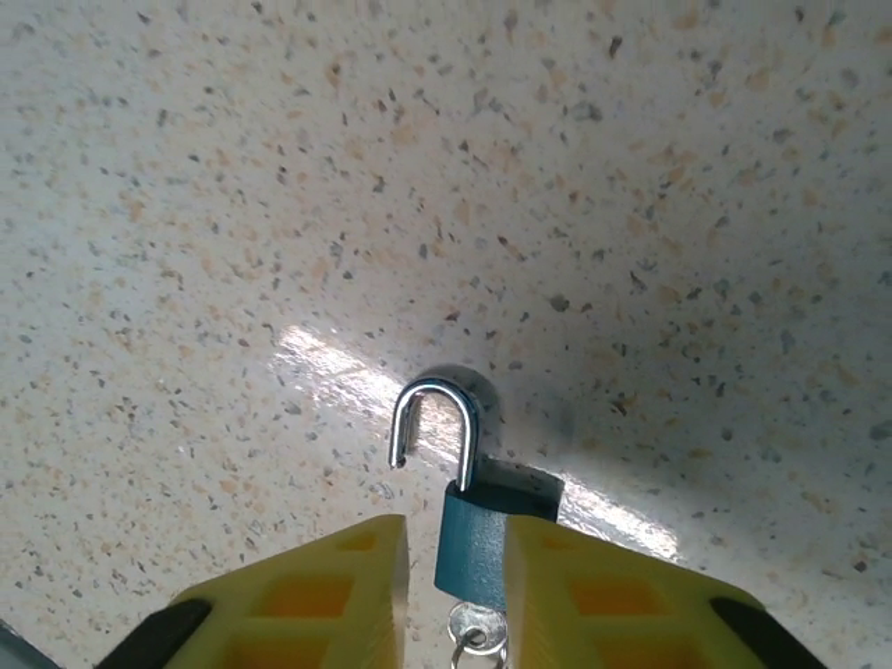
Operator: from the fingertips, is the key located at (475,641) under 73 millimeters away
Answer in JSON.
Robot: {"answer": true}
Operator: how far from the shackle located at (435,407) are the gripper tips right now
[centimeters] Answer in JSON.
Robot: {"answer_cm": 3.7}
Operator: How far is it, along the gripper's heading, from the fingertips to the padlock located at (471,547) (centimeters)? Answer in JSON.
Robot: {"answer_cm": 1.7}
